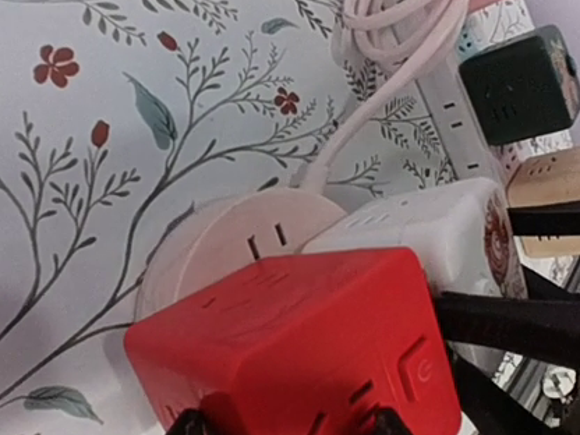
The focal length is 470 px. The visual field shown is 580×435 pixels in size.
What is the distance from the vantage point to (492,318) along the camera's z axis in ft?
0.359

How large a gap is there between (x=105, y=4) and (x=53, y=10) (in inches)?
0.84

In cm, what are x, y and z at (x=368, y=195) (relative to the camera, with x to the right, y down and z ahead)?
(4.0, -1.1, 24.1)

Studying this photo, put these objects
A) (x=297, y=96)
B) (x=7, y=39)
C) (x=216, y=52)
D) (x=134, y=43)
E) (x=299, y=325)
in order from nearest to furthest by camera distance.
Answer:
(x=299, y=325), (x=7, y=39), (x=134, y=43), (x=216, y=52), (x=297, y=96)

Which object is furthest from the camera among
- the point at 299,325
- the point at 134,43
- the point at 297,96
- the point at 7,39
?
the point at 297,96

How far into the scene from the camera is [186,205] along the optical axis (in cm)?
17.4

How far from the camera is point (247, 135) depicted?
0.197 meters

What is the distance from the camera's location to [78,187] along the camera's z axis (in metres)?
0.148

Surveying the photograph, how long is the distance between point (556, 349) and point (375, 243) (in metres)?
0.062

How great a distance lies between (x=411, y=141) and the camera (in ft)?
0.899

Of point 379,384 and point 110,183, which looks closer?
point 379,384

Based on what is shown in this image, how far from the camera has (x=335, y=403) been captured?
9.2 centimetres

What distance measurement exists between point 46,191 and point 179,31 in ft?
0.280

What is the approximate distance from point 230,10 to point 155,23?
4.0 cm

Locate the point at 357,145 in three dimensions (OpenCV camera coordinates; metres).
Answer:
(0.035, -0.037, 0.240)

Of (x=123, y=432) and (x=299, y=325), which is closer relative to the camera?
(x=299, y=325)

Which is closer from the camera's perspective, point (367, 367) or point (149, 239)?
point (367, 367)

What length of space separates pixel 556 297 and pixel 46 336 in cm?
18.8

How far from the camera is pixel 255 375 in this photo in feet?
0.274

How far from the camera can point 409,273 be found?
0.354 ft

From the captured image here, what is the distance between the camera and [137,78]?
0.545ft

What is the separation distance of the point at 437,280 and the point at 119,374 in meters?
0.107

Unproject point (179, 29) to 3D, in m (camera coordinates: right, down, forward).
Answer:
(-0.045, -0.076, 0.180)
